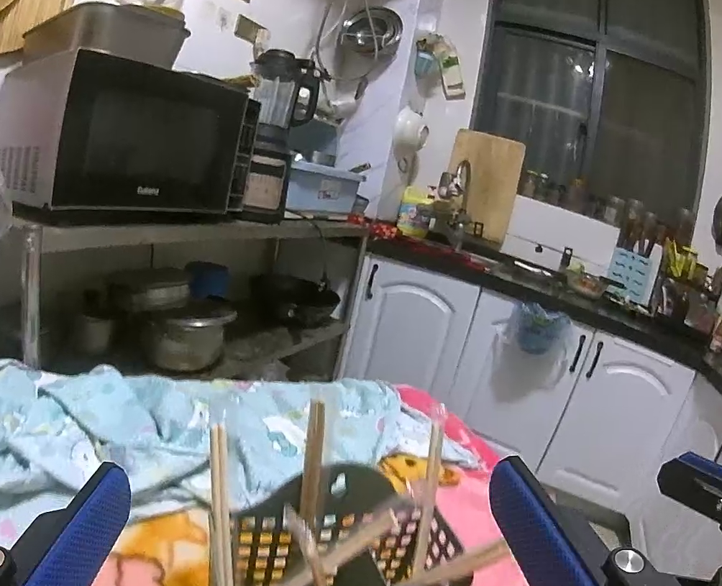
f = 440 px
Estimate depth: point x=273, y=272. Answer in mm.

1706 mm

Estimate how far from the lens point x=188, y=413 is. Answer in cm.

46.0 cm

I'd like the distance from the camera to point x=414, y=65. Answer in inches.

69.4 in

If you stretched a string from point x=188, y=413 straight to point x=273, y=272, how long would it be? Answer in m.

1.273 m

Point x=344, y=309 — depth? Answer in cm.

162.1 cm

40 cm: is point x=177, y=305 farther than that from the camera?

yes

